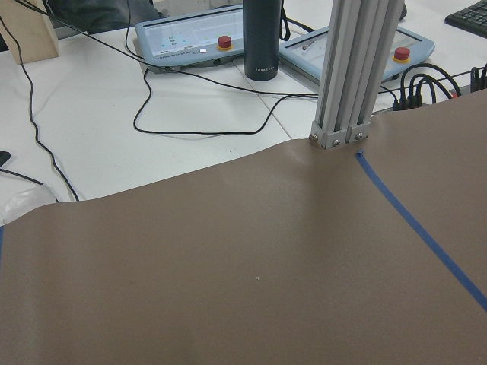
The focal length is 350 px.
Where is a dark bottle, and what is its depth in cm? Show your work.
Position in the image: (261, 13)
Edge pixels: (244, 40), (278, 40)
Apparent size = 278 - 244 = 34 px
True size ≈ 6.7 cm
Distance from the camera = focal length * true size / apparent size = 350 * 6.7 / 34 = 69.0 cm
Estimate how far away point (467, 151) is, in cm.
43.1
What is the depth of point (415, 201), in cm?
38.0
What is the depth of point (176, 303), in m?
0.31
